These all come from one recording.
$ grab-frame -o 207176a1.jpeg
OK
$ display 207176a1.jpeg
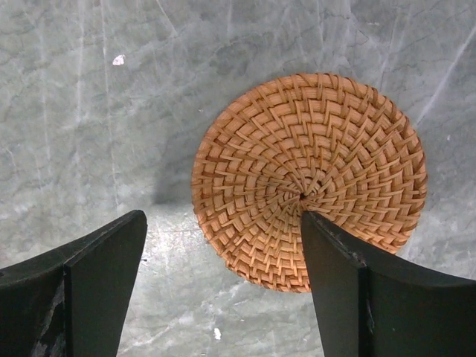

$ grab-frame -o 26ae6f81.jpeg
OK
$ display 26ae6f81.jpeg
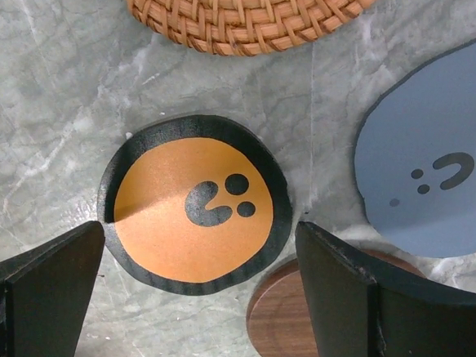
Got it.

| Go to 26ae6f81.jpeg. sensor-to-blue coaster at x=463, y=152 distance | 13 cm. |
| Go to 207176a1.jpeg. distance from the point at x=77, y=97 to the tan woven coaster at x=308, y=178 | 11 cm. |
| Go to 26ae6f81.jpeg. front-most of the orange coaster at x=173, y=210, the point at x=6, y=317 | The point at x=6, y=317. |
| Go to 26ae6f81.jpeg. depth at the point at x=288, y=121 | 13 cm. |
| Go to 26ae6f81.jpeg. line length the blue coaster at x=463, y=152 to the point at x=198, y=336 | 15 cm. |
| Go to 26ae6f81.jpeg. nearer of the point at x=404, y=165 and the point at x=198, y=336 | The point at x=404, y=165. |
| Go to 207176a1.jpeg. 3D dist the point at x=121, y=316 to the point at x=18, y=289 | 6 cm. |
